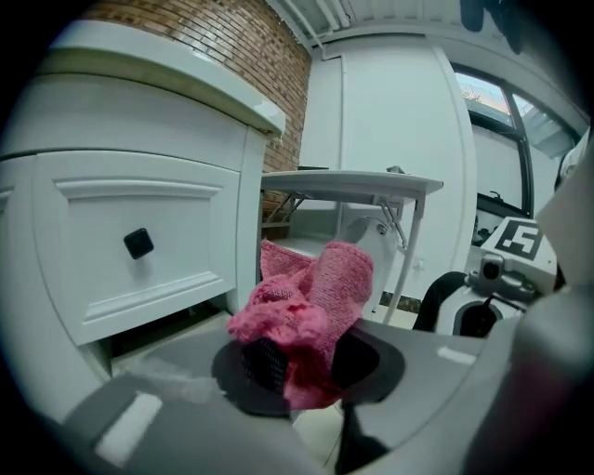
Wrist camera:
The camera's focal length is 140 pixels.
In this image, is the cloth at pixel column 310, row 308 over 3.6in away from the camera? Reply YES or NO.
NO
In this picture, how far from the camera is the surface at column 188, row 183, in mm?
159mm
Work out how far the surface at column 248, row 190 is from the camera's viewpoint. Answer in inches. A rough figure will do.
10in
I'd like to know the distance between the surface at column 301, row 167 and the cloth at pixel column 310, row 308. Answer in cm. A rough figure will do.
73cm
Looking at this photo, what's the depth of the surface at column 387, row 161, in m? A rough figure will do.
0.84m
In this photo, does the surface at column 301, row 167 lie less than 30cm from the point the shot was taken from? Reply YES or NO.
NO
